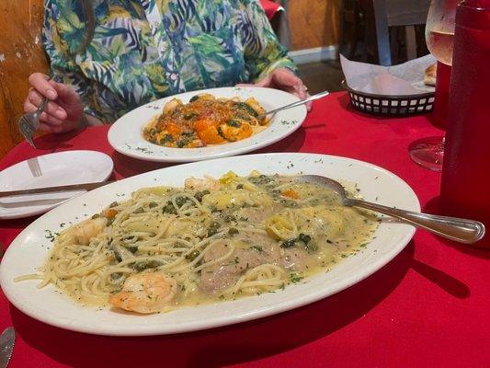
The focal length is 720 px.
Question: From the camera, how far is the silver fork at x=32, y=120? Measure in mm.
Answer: about 975 mm

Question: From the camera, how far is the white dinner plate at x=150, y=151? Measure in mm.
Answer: about 882 mm

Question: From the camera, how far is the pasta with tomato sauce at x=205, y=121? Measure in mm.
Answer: about 931 mm

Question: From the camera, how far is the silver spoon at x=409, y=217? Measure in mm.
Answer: about 663 mm

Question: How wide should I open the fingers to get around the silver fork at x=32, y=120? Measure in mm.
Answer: about 24 mm

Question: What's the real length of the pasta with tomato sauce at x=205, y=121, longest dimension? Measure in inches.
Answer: about 6.3 in

